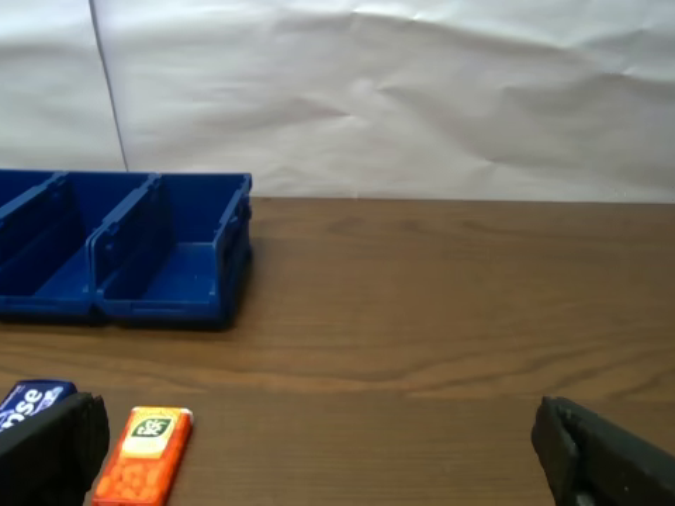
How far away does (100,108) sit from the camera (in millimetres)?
552

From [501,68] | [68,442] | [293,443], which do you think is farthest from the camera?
[501,68]

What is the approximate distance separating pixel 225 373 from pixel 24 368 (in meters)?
0.15

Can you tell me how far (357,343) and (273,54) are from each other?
0.35m

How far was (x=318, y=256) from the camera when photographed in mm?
489

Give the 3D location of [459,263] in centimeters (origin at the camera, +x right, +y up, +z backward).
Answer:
(12.7, -1.1, -48.5)

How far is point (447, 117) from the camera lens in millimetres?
564

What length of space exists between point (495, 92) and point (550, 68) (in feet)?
0.21

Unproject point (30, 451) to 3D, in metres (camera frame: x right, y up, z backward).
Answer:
(-0.049, -0.032, -0.071)

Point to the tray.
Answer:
[76,239]

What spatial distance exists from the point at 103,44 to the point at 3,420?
428 millimetres

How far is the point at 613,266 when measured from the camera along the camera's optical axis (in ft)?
1.60

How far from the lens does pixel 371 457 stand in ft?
0.92

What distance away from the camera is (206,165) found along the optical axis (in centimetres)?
59.0

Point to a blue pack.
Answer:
(20, 412)

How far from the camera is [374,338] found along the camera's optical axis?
0.38 metres

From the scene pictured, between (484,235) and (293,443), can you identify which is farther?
(484,235)

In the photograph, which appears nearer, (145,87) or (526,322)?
(526,322)

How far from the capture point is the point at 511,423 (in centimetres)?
30.4

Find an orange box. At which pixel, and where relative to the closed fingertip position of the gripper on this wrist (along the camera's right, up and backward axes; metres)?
[146, 450], offset (-0.107, -0.082, -0.161)
